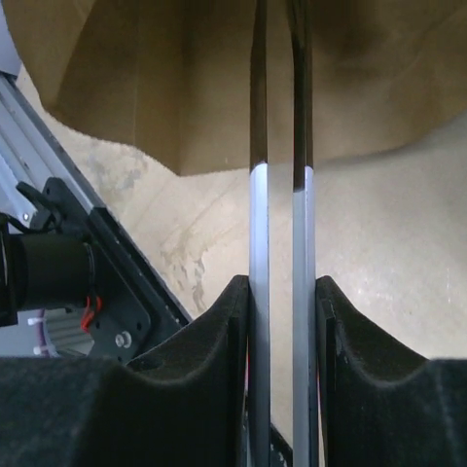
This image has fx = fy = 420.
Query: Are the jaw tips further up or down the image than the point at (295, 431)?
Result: up
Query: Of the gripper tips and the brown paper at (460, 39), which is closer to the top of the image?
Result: the brown paper at (460, 39)
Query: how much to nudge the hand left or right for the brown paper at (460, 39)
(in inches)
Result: right by 3.4
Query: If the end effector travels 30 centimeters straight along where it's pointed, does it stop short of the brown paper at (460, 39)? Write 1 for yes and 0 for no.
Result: 0
